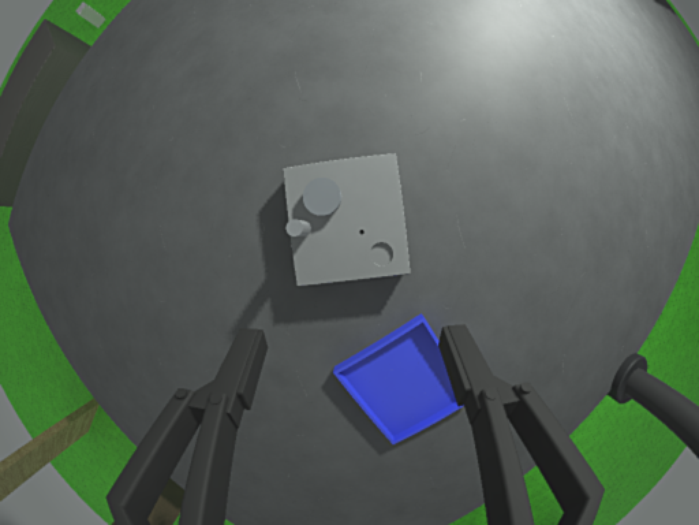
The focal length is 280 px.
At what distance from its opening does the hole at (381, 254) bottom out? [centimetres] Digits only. 0.3
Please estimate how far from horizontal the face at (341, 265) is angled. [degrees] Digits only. 0
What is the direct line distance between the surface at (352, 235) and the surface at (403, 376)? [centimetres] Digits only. 16.9
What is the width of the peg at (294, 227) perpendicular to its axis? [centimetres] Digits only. 1.4
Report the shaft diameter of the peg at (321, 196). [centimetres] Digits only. 3.5
